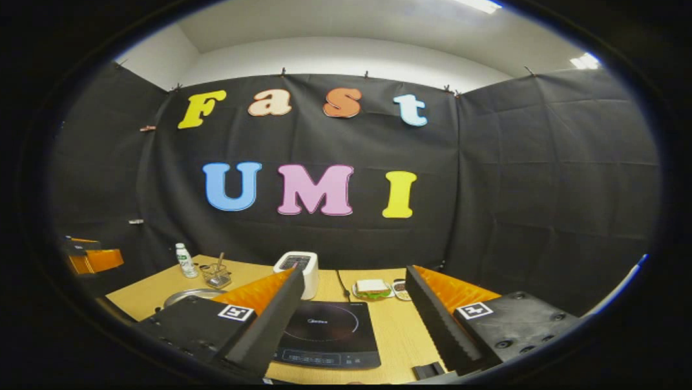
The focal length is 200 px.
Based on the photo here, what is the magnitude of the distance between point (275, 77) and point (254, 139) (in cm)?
43.9

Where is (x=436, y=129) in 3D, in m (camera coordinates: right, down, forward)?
(0.513, -0.436, 0.973)

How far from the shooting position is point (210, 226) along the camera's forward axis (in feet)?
2.900

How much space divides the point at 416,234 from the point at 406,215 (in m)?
0.142

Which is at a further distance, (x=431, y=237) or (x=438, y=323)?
(x=431, y=237)

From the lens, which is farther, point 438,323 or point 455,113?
point 455,113

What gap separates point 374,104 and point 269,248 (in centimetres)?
102.4

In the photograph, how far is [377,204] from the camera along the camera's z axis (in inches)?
38.39

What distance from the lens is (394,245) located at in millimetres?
1005

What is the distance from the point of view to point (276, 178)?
91.2 cm

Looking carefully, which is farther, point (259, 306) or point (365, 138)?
point (365, 138)

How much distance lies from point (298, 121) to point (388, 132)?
1.509ft

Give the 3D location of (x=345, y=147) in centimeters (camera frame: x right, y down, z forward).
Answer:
(-0.4, -26.1, 93.2)

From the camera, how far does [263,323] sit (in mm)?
63

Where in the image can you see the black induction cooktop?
[327, 335]

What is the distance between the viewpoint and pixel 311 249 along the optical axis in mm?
954

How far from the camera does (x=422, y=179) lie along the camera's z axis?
989 millimetres

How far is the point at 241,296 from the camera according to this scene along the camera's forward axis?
0.084 metres
